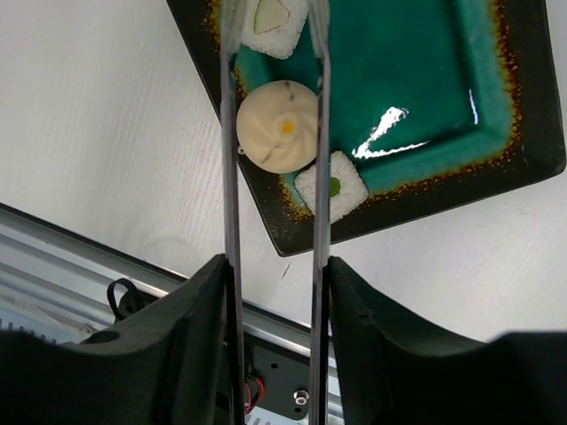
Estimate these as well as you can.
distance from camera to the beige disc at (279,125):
23.5 cm
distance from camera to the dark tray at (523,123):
24.9 cm
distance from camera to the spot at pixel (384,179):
27.6 cm
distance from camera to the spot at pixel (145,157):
30.4 cm
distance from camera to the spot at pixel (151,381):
6.3 cm
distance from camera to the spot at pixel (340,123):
26.8 cm
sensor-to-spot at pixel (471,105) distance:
25.5 cm
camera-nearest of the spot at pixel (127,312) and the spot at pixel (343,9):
the spot at pixel (343,9)
